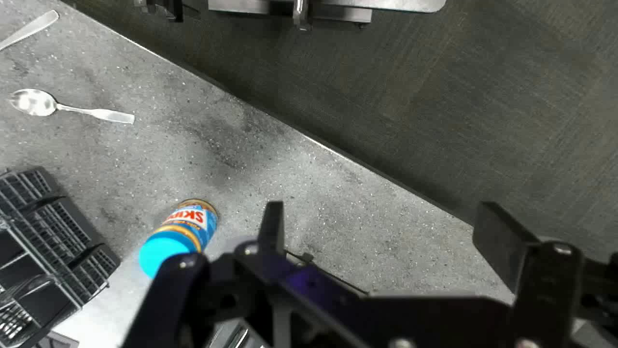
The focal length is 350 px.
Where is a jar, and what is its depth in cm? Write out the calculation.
Location: (193, 219)
Endpoints: (146, 275), (211, 205)
Size in pixels = √((211 - 146)² + (275 - 205)²) = 96 px
Actual size ≈ 14.7 cm
Distance = focal length × actual size / size in pixels = 350 × 14.7 / 96 = 53.6 cm
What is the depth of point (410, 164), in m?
1.58
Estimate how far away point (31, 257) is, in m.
0.53
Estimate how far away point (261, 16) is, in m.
1.39
